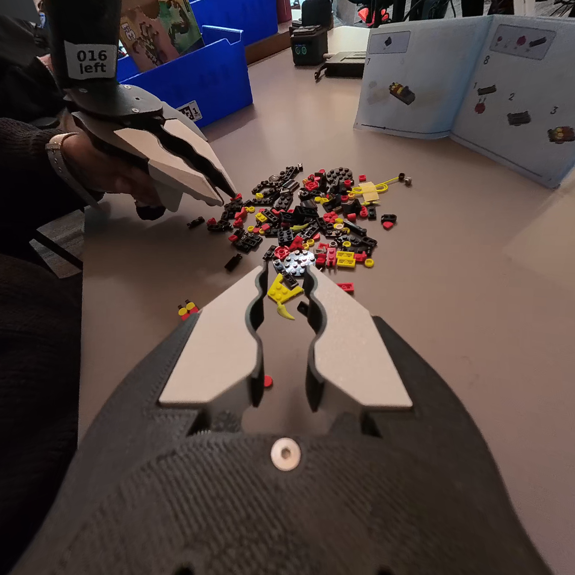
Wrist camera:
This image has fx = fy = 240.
[INFO] the yellow wedge plate at (281, 290) depth from viewpoint: 22.0cm
[INFO] nearest to cam (the surface at (4, 536)|the open instruction booklet at (466, 93)): the surface at (4, 536)
[INFO] depth order the surface at (559, 222) vs the surface at (97, 206) - farther: the surface at (97, 206)
[INFO] camera range to the surface at (302, 106): 44.2cm
[INFO] more remote of the surface at (570, 256) and the surface at (118, 234): the surface at (118, 234)
[INFO] 3D distance between the open instruction booklet at (466, 93) and the yellow wedge plate at (281, 290): 30.1cm
